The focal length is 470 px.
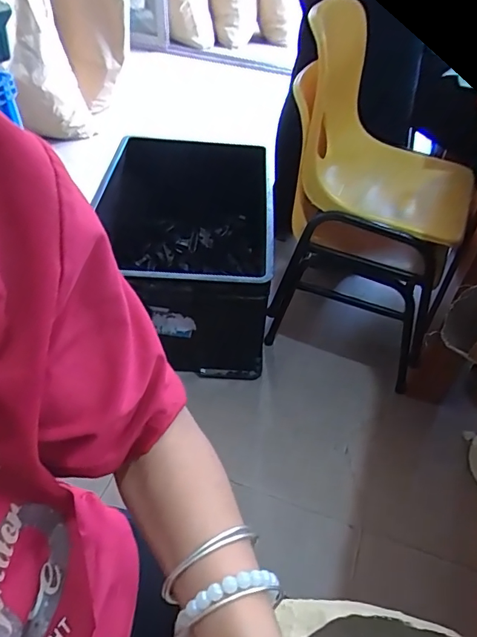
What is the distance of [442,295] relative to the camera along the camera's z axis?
0.90 metres

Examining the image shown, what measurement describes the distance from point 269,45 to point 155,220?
1623mm

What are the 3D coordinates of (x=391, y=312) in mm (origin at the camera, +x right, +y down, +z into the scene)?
(320, -13, 962)

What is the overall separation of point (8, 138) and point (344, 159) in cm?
101.7

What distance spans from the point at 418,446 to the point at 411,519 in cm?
16.1

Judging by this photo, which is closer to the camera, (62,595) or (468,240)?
(62,595)

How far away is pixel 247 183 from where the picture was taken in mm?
1281

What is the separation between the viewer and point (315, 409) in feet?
3.38

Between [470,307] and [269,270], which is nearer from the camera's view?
[470,307]

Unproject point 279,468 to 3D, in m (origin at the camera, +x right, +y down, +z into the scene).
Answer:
(0.081, 0.297, 0.912)

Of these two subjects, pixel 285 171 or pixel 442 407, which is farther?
pixel 285 171

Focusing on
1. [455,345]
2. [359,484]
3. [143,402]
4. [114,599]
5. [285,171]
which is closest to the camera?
[143,402]

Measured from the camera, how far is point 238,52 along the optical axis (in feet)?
8.47

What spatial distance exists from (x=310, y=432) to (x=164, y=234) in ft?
2.28

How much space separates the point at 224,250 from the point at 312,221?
428mm

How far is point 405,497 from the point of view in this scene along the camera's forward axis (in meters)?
0.88

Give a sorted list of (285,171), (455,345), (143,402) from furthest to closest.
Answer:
(285,171), (455,345), (143,402)

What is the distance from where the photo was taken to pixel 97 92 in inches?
77.08

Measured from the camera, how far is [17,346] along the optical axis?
199mm

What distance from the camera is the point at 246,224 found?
1.33m

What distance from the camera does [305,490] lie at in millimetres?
889

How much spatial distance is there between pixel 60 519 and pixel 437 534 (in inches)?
29.83

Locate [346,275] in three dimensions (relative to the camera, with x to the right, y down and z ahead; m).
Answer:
(0.219, -0.086, 0.941)
